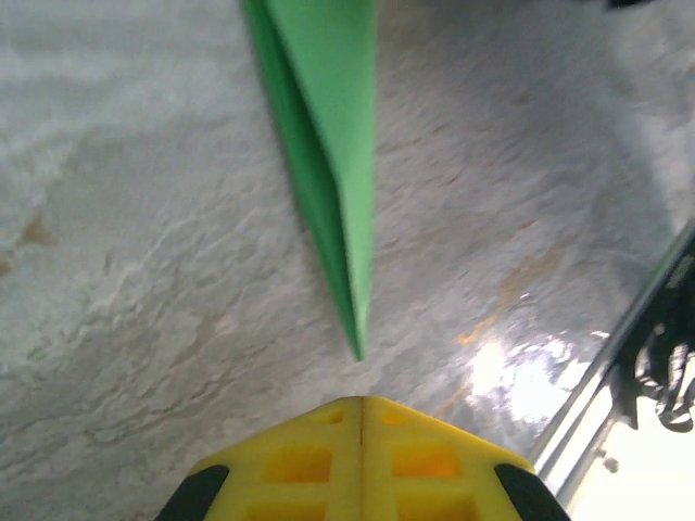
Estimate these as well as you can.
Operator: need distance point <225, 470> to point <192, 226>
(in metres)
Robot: It's about 0.046 m.
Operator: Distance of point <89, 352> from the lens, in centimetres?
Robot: It's 7.7 cm away.
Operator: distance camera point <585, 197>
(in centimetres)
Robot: That's 19.8 cm.
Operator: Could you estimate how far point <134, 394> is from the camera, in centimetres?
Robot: Point <134, 394> sits about 8.2 cm away.
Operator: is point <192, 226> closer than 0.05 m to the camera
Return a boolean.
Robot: false
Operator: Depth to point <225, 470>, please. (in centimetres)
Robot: Around 6.2 cm.
